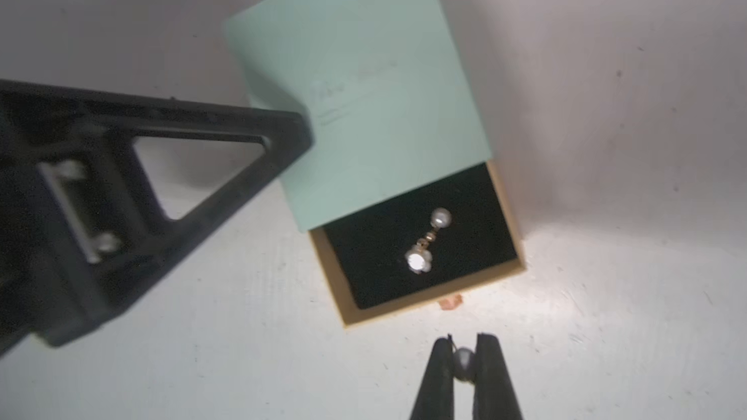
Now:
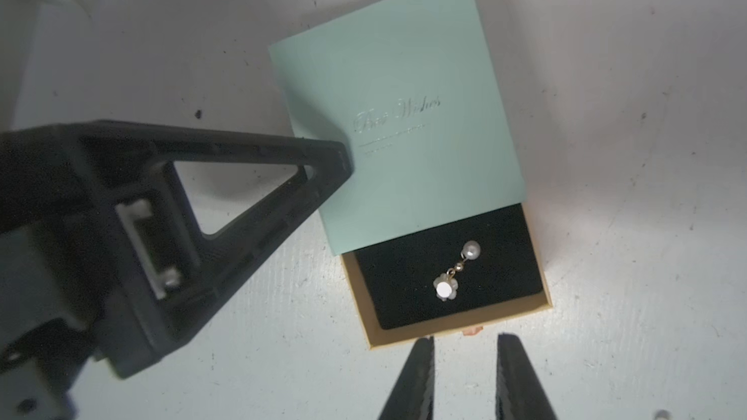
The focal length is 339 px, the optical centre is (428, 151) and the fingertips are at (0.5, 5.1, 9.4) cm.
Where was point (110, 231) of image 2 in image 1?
[32, 189]
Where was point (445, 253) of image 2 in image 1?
[416, 223]
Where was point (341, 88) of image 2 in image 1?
[302, 59]
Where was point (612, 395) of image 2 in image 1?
[602, 371]
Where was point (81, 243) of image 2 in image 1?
out of view
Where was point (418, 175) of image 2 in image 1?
[384, 142]
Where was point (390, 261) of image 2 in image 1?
[360, 235]
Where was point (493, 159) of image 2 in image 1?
[458, 122]
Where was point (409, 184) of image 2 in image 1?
[370, 151]
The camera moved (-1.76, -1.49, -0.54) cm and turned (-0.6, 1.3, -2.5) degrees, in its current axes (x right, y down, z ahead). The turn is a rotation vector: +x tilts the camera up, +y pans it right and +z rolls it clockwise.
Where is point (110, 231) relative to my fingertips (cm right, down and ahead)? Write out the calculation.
Match in image 1: (32, 189)
Lens distortion: small
Corrected for the turn = (32, 189) rotated by (0.6, -1.3, 2.5) degrees = (12, 168)
Disparity in x = 12 - 110 = -98 px
Pixels from centre = 12 - 428 = -416 px
Depth = (focal length * move right - pixels from centre * move ahead) / disparity = (339 * (-1.76) - (-416) * (-0.54)) / (-98) = (-596.64 - 224.64) / (-98) = -821.28 / (-98) = 8.4 cm
Right of the camera ≈ -7.9 cm
Down from the camera ≈ 1.8 cm
Offset = (right, down, depth) - fingertips = (-7.9, 1.8, 8.4) - (0.5, 5.1, 9.4) = (-8.4, -3.3, -1.0) cm
Would closing now pinch that exact spot? no
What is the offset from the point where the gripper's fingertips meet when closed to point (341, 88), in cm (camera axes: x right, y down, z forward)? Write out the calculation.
Match in image 1: (302, 59)
Lens distortion: small
Corrected for the turn = (302, 59) rotated by (0.6, -1.3, 2.5) degrees = (297, 49)
Disparity in x = 297 - 341 = -44 px
Pixels from centre = 297 - 428 = -131 px
Depth = (focal length * move right - pixels from centre * move ahead) / disparity = (339 * (-1.76) - (-131) * (-0.54)) / (-44) = (-596.64 - 70.74) / (-44) = -667.38 / (-44) = 15.2 cm
Right of the camera ≈ -3.9 cm
Down from the camera ≈ -2.6 cm
Offset = (right, down, depth) - fingertips = (-3.9, -2.6, 15.2) - (0.5, 5.1, 9.4) = (-4.4, -7.7, 5.8) cm
Would closing now pinch that exact spot? no
